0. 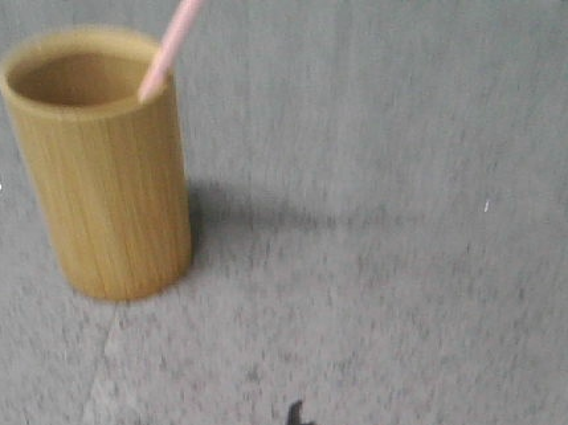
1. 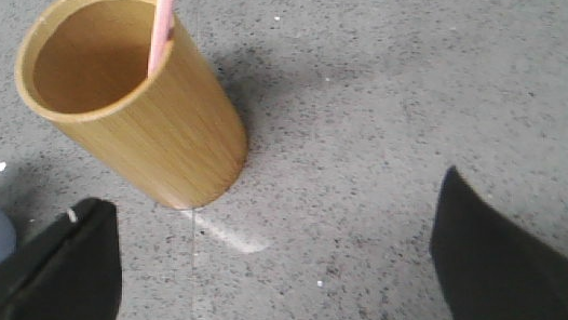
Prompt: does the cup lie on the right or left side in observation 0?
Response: left

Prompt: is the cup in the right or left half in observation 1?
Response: left

